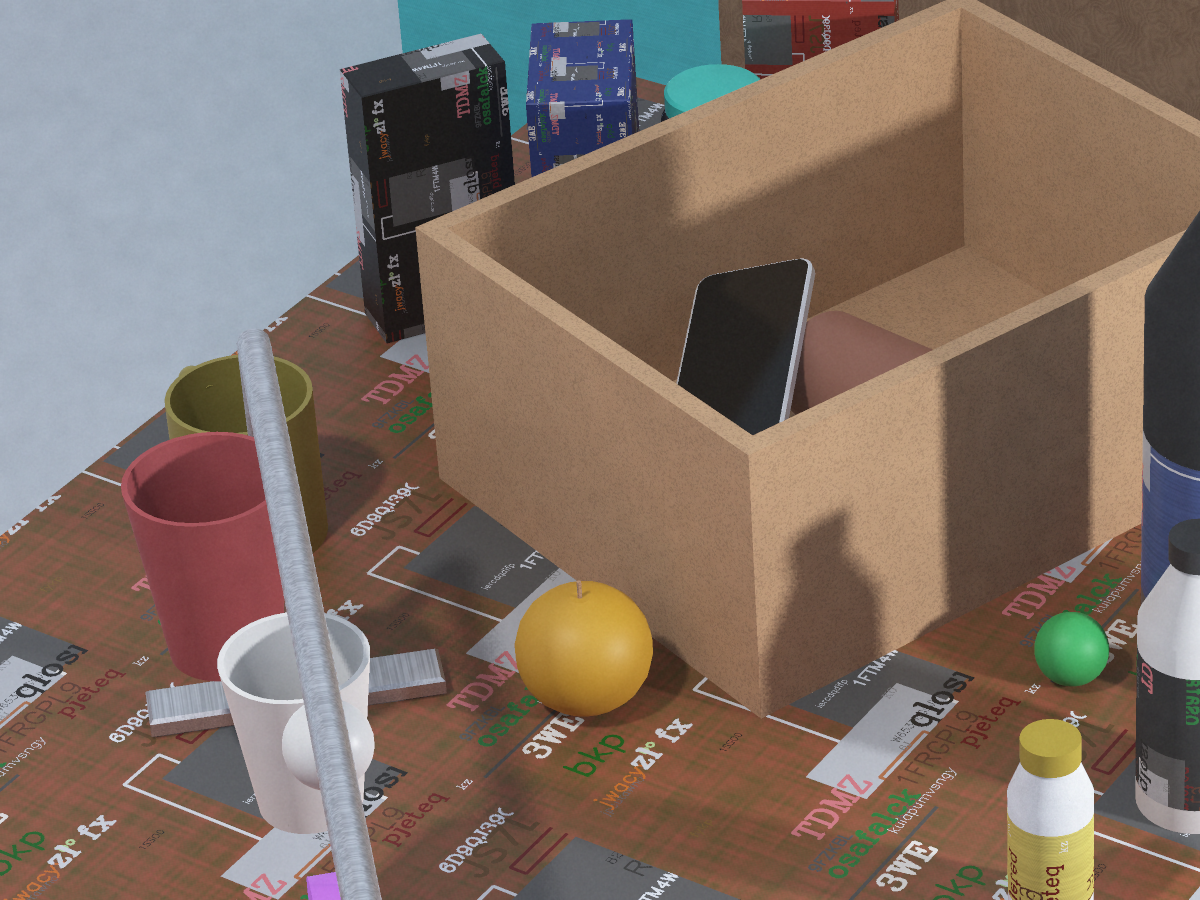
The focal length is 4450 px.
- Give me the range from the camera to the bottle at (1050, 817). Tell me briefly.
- Seen from the camera, the bottle at (1050, 817) lies at a depth of 7.1 ft.
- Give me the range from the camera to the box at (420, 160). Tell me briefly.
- Seen from the camera, the box at (420, 160) lies at a depth of 8.7 ft.
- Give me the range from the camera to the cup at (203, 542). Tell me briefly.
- Seen from the camera, the cup at (203, 542) lies at a depth of 7.3 ft.
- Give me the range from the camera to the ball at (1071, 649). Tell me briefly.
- Seen from the camera, the ball at (1071, 649) lies at a depth of 7.7 ft.
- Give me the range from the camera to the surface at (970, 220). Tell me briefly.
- Seen from the camera, the surface at (970, 220) lies at a depth of 9.0 ft.
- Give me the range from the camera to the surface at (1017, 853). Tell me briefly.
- Seen from the camera, the surface at (1017, 853) lies at a depth of 7.2 ft.
